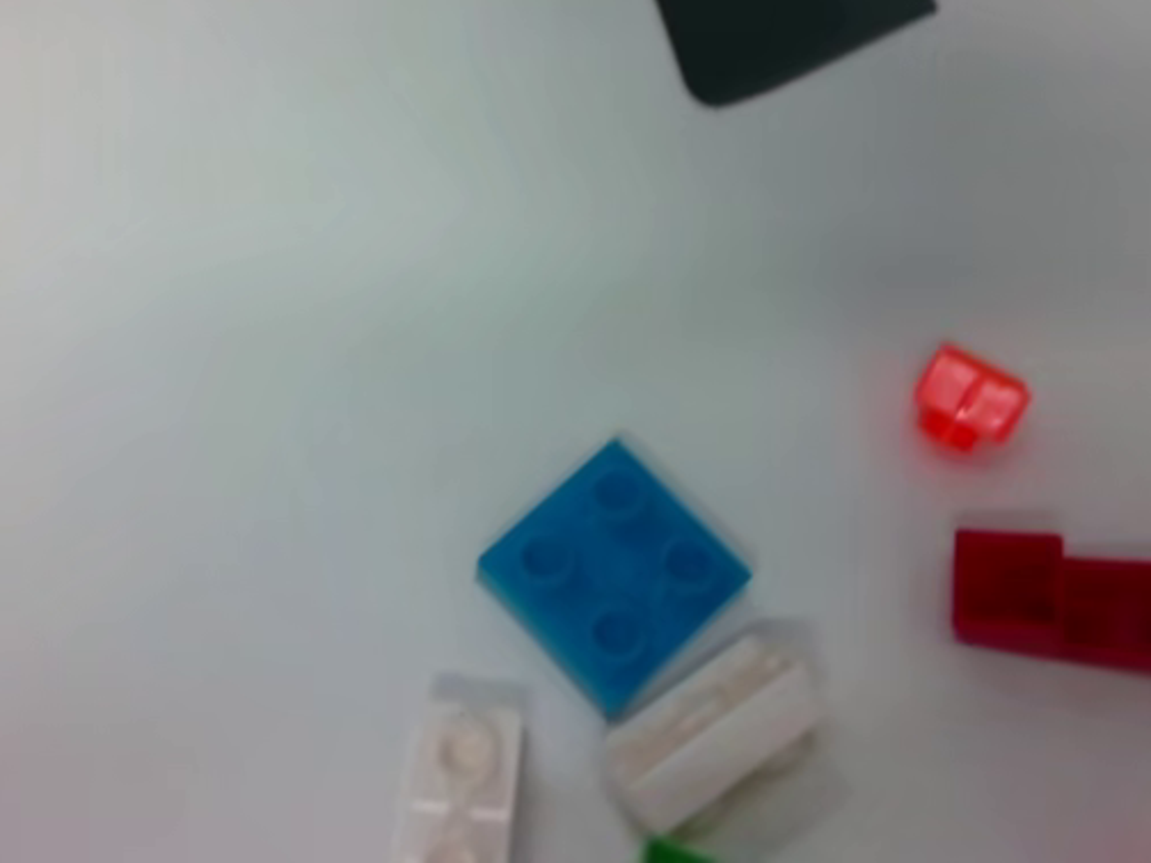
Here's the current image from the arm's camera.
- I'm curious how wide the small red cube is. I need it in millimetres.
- About 17 mm
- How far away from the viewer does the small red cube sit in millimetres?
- About 227 mm
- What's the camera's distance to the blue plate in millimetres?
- About 217 mm
